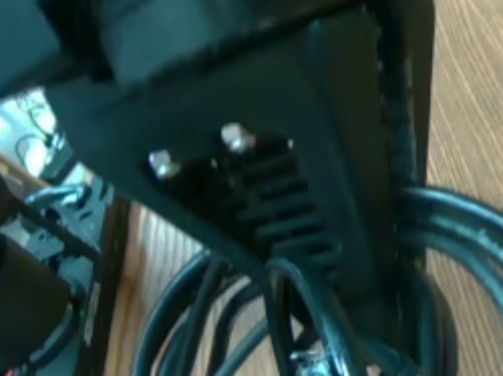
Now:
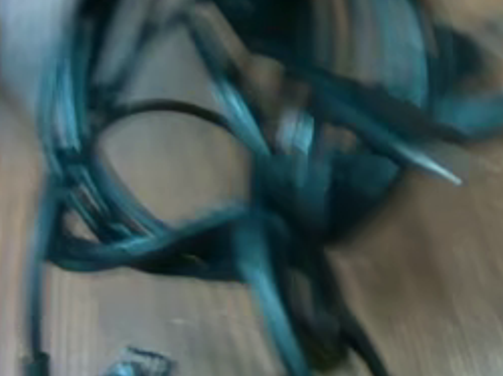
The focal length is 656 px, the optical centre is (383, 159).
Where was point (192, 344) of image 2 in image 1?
out of view
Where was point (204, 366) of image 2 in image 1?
out of view
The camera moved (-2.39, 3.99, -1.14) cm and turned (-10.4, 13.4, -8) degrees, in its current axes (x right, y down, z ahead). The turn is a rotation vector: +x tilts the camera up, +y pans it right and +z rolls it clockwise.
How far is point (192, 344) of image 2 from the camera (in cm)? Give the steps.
Same point in image 1: out of view, so can't triangulate
Depth ≈ 27.2 cm
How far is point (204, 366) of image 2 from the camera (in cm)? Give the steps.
Same point in image 1: out of view, so can't triangulate
Depth ≈ 26.6 cm
